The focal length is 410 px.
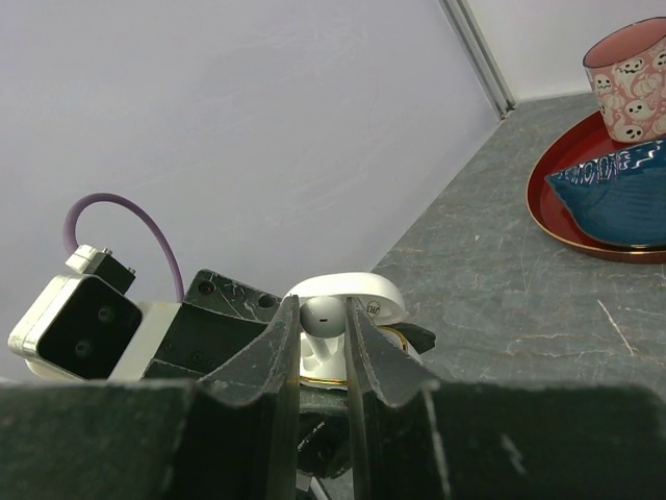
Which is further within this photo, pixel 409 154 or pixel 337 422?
pixel 409 154

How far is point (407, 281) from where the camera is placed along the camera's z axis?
0.613m

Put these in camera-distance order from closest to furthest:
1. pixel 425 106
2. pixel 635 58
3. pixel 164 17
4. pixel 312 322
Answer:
pixel 312 322, pixel 635 58, pixel 164 17, pixel 425 106

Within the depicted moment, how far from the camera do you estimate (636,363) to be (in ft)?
1.130

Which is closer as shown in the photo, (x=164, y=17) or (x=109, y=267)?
(x=109, y=267)

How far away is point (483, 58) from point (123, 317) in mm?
809

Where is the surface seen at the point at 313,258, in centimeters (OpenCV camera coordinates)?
(-3.1, 1.4, 72.9)

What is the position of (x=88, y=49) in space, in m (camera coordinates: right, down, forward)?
(-0.314, -0.261, 0.522)

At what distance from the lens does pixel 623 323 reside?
1.224 ft

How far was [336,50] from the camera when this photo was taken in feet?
2.200

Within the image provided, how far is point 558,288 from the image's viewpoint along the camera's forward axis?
443 mm

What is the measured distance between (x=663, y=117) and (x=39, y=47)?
758 millimetres

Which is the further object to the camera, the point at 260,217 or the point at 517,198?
the point at 260,217

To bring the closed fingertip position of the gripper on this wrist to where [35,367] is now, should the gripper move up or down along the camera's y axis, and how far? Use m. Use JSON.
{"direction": "down", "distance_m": 0.032}

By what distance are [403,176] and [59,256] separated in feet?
1.897

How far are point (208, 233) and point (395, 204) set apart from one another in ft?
1.161

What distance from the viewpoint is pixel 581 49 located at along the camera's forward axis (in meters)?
0.650

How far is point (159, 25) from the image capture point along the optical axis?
55.2cm

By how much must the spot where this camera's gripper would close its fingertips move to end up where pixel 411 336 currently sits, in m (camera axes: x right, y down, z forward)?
(0.032, 0.012, 0.004)

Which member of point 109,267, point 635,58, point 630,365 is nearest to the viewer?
point 109,267

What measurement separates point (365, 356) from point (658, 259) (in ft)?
1.388

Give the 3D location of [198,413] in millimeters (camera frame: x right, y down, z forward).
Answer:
(-11, 14, 35)

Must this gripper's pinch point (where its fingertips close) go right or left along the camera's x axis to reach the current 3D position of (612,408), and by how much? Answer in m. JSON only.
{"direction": "right", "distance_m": 0.025}

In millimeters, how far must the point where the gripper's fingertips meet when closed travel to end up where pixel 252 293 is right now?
65

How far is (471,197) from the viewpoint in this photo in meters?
0.661

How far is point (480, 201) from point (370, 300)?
0.549m

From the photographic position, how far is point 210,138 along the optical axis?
2.007 ft
